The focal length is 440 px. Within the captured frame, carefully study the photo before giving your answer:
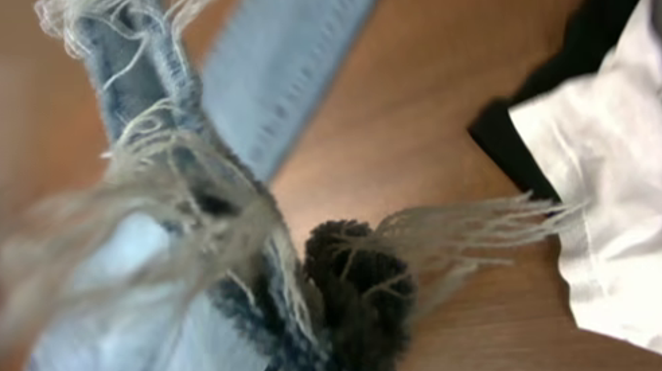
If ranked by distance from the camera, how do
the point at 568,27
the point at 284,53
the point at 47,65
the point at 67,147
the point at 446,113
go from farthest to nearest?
the point at 67,147, the point at 47,65, the point at 284,53, the point at 446,113, the point at 568,27

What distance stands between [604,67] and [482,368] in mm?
218

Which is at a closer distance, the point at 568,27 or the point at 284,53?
the point at 568,27

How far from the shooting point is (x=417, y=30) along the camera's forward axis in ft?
1.133

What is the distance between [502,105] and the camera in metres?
0.302

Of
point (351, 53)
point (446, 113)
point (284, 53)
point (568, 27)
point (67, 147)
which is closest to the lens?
point (568, 27)

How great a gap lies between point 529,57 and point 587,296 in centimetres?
16.1

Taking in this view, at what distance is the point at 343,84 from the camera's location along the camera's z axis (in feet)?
1.268

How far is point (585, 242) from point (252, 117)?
318 mm

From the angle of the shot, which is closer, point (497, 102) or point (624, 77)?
point (624, 77)

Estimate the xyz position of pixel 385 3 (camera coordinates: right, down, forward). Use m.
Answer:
(0.046, -0.155, 0.362)

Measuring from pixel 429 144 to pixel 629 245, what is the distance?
0.146 m

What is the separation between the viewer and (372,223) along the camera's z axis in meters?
0.369

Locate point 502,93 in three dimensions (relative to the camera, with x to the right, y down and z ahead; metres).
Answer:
(0.123, -0.066, 0.309)

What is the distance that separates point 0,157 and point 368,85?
702 millimetres

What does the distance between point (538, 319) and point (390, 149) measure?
0.162 metres

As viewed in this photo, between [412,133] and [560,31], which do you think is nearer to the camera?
[560,31]

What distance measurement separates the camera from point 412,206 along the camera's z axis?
1.142ft

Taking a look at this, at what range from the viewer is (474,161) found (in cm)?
32.1

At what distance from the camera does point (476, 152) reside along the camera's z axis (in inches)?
12.57

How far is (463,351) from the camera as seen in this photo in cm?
32.5

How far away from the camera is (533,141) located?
0.278 metres

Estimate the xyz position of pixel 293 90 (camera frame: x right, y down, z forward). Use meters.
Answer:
(-0.036, -0.092, 0.418)
